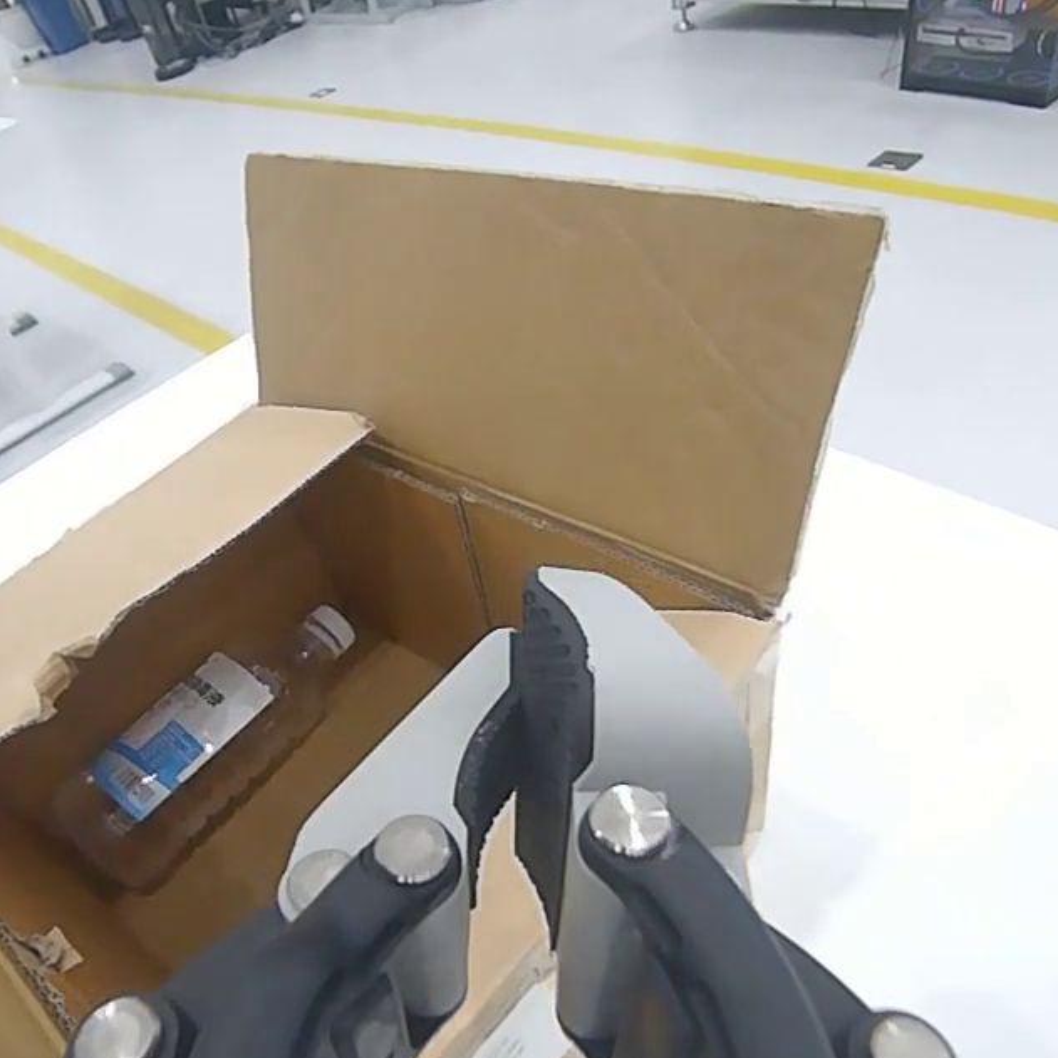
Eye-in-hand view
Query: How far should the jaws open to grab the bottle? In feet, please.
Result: 0.2
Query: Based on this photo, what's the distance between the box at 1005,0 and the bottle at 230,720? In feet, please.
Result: 9.5
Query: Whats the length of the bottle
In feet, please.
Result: 0.6
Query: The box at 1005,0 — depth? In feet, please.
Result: 6.8
